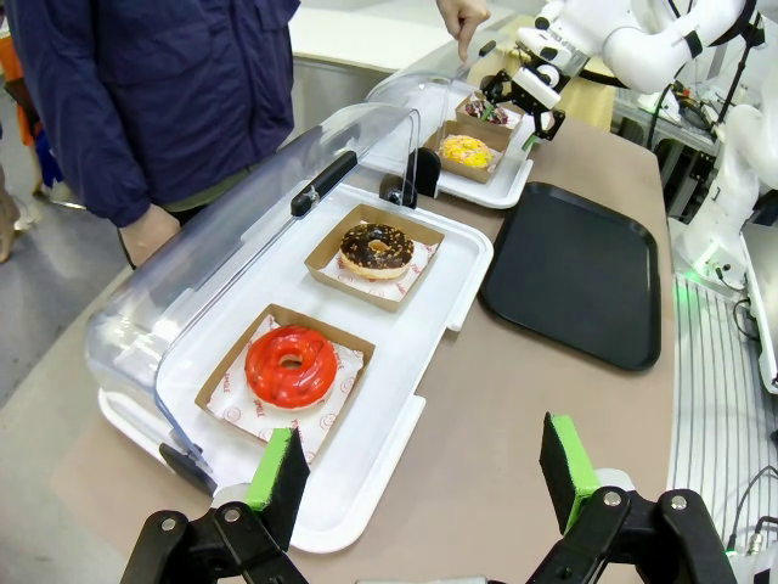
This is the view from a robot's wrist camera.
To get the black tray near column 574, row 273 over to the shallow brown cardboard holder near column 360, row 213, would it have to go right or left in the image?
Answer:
left
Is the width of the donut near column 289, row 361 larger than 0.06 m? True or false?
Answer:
true
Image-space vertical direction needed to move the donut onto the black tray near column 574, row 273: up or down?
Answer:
up
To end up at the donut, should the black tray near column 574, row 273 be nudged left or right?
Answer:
left
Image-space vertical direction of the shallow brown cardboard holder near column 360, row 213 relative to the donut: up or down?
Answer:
up
